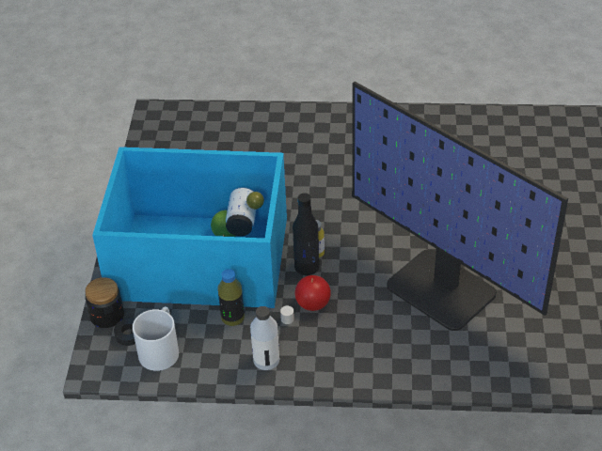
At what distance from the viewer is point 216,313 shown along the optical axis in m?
2.69

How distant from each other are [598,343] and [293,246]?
763 millimetres

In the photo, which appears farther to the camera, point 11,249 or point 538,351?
point 11,249

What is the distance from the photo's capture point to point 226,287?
8.490ft

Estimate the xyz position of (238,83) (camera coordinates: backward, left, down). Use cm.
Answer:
(-436.3, 23.7, -53.9)

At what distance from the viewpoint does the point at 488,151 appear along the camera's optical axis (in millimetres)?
3069

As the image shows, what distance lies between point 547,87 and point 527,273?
198.3cm

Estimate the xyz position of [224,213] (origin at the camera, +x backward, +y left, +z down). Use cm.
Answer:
(-282.0, 18.7, -2.9)

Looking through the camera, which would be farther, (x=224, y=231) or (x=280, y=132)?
(x=280, y=132)

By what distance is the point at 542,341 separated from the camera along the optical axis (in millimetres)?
2607

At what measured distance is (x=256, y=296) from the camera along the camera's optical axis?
2677 millimetres

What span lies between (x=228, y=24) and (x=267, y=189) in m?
1.96

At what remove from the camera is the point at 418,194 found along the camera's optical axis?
8.463ft

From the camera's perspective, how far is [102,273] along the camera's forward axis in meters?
2.67

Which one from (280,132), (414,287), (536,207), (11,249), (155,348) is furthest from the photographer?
(11,249)

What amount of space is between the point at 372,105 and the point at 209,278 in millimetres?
545

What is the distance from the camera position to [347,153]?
3080 millimetres
